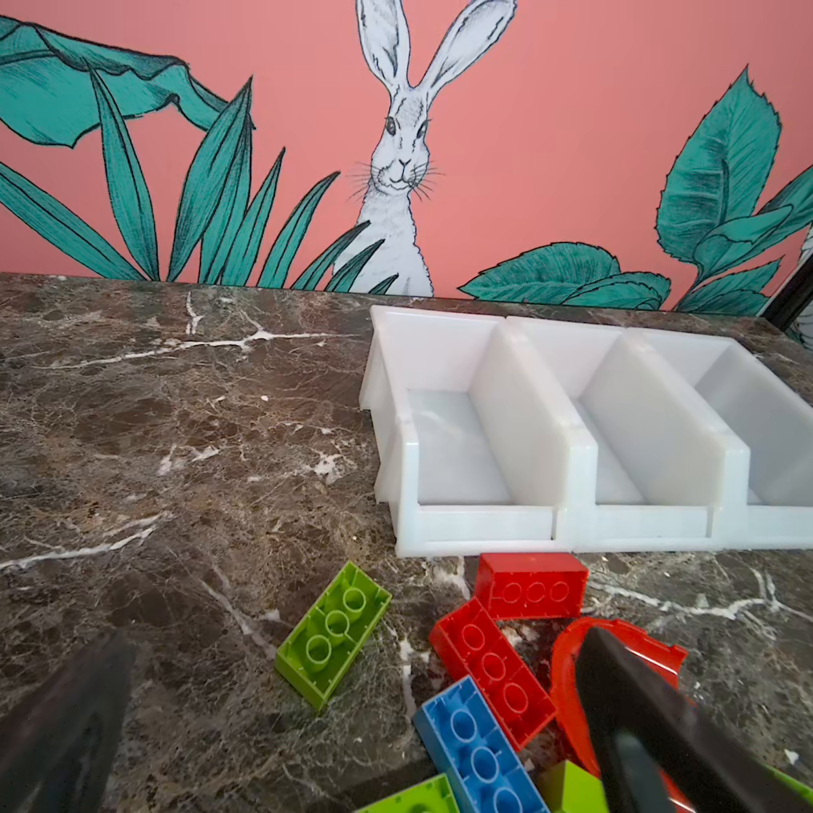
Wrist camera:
Q: camera to the lime green brick located at (322, 645) distance pls
Tell me briefly.
A: The distance from the camera to the lime green brick located at (322, 645) is 24.1 cm.
Q: Roughly how long would you say the lime green brick located at (322, 645) is? Tell me briefly.
A: The actual length of the lime green brick located at (322, 645) is close to 6.7 cm.
Q: depth of the blue brick located at (471, 752)
Tell me briefly.
A: The camera is separated from the blue brick located at (471, 752) by 21.5 cm.
Q: Tell me the width of the lime green brick located at (322, 645) in the real world. Tell me briefly.
A: The real width of the lime green brick located at (322, 645) is roughly 3.3 cm.
